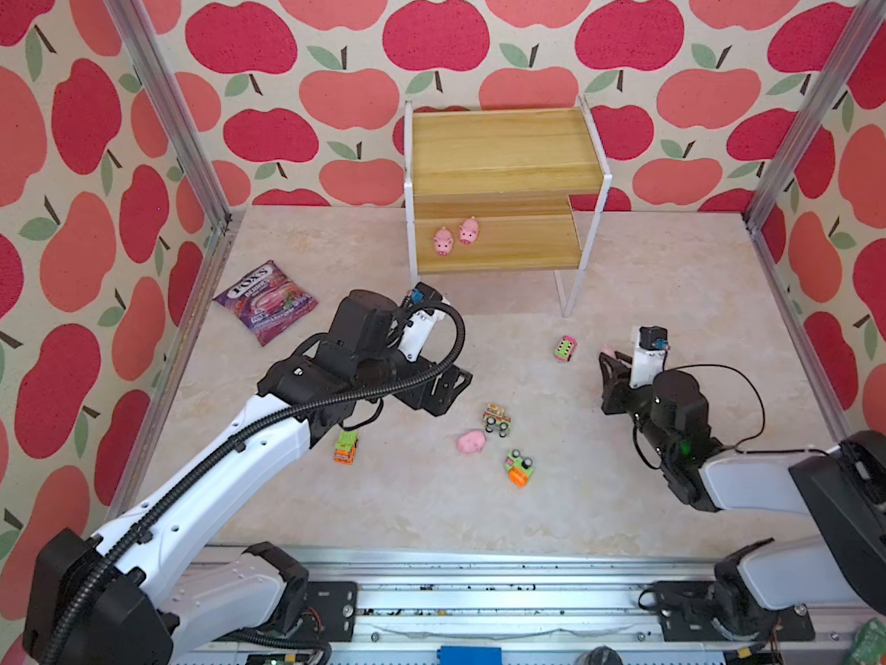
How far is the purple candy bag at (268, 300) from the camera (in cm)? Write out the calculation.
Physical size: about 11.8 cm
Edge pixels: (245, 323), (290, 277)
Apparent size = sqrt((290 - 245)^2 + (323 - 277)^2) = 64 px
Focal length: about 560 px
Depth = focal length * physical size / apparent size = 560 * 11.8 / 64 = 103.2 cm
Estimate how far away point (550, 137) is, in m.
0.886
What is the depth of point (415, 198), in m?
0.796
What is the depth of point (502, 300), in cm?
108.8
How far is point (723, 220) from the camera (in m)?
1.233
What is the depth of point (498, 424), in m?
0.901
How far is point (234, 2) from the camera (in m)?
0.920
